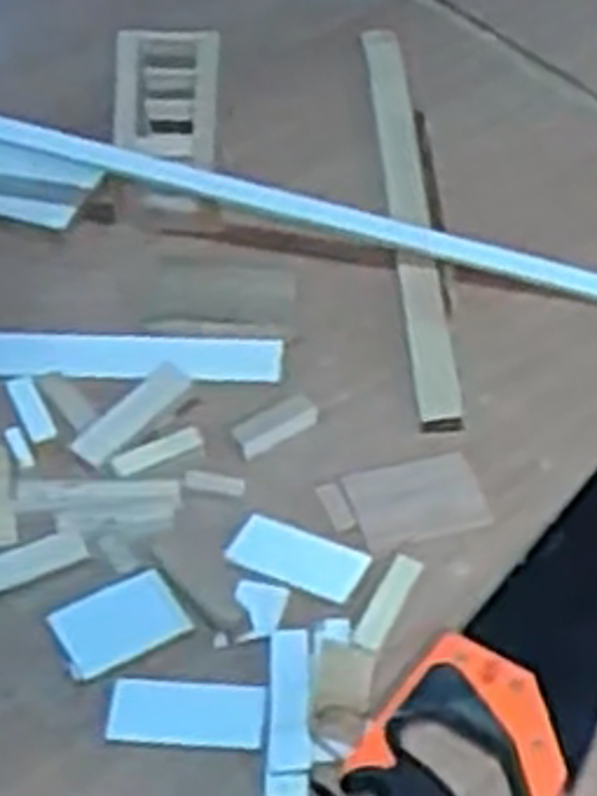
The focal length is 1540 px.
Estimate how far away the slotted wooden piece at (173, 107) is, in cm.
128.2
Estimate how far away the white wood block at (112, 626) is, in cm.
95.8
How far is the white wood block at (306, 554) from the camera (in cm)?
100.6
